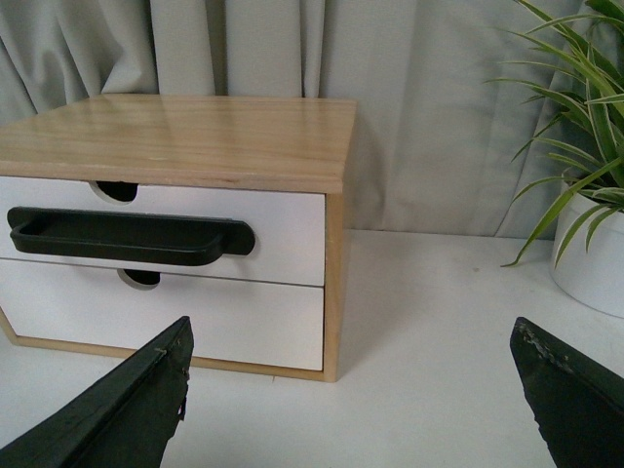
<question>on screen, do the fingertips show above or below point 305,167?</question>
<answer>below</answer>
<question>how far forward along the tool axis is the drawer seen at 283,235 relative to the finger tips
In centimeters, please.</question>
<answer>around 17.0 centimetres</answer>
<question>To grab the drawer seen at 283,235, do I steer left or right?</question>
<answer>left</answer>
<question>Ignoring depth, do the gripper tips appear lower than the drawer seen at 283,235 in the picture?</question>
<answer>yes</answer>
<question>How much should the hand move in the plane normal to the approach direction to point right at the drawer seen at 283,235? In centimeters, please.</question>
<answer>left by 3.0 centimetres, down by 7.0 centimetres</answer>
